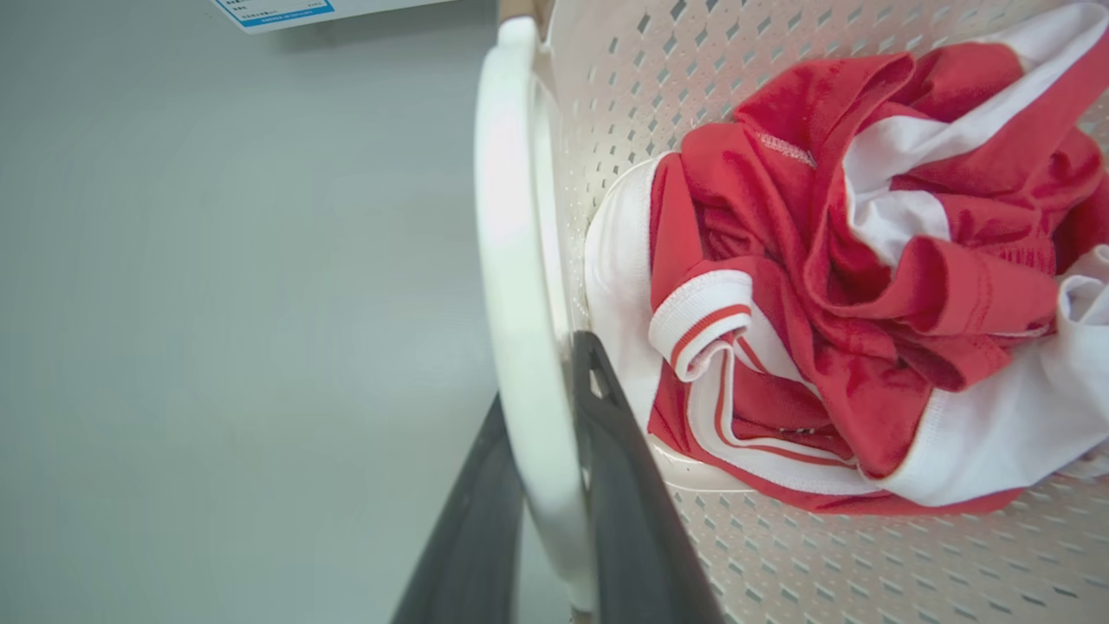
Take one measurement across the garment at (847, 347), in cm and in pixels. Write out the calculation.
Physical size ≈ 18.0 cm
Opposite edges: (847, 59), (847, 510)
Apparent size = 510 - 59 = 451 px
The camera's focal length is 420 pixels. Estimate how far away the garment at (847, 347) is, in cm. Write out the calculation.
Depth = focal length · physical size / apparent size = 420 · 18.0 / 451 = 16.8 cm
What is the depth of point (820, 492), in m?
0.170
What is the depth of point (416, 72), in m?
0.226
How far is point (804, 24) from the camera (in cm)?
15.4
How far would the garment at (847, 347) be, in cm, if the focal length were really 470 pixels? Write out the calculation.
Depth = focal length · physical size / apparent size = 470 · 18.0 / 451 = 18.8 cm
